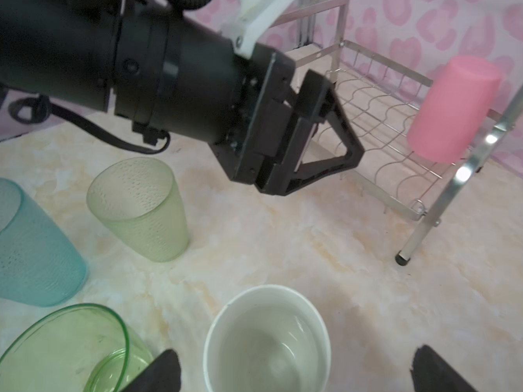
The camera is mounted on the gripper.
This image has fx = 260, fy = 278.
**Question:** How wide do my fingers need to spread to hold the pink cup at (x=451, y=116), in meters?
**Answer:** Around 0.073 meters, I'd say.

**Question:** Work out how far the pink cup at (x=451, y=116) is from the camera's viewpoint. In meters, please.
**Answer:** The depth is 0.322 meters.

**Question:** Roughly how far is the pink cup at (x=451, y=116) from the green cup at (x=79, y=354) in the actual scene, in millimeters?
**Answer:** Roughly 451 millimeters in a straight line.

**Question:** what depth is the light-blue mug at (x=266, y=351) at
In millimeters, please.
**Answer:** It's roughly 264 millimeters from the lens.

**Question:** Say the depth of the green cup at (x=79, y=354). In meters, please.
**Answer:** 0.224 meters, roughly.

